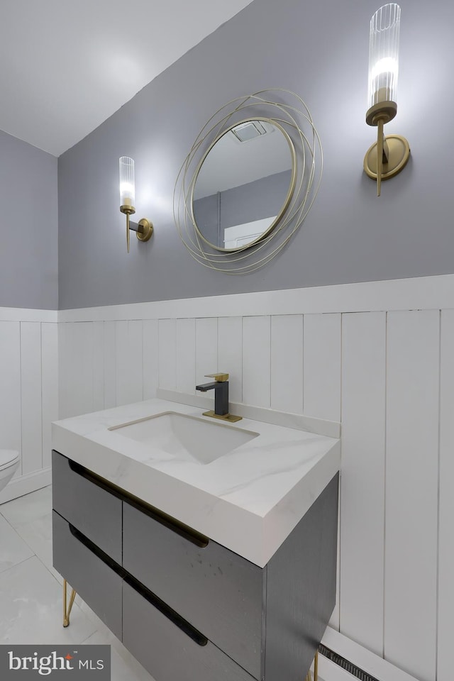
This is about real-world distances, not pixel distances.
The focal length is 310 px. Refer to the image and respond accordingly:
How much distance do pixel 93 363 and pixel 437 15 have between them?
2.00m

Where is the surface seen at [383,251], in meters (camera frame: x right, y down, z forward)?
(0.45, -0.26, 0.89)

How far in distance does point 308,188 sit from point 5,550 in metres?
2.12

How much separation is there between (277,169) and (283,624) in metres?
1.29

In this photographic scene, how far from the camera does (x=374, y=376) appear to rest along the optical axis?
2.97 ft

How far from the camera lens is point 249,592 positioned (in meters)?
0.60

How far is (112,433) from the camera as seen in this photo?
39.2 inches

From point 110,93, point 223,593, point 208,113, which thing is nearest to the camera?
point 223,593

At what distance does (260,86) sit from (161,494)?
1.38 meters

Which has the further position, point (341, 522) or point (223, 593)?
point (341, 522)

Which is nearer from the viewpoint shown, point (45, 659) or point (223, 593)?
point (223, 593)

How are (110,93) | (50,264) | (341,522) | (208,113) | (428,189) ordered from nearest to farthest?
(428,189) → (341,522) → (208,113) → (110,93) → (50,264)

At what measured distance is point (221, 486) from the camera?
650 millimetres

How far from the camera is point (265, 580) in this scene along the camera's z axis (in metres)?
0.59

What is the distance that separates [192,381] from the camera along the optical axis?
1.37 meters

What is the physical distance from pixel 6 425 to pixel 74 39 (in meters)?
2.06

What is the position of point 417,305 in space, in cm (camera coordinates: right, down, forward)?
(52, -10, 84)

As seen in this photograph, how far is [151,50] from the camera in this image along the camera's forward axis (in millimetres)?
1357

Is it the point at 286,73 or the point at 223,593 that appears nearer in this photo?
the point at 223,593

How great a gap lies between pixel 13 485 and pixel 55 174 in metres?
2.09

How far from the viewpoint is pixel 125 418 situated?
1.15m

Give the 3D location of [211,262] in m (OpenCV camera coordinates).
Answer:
(-0.06, -0.32, 1.28)

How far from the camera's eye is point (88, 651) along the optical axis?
3.51 feet
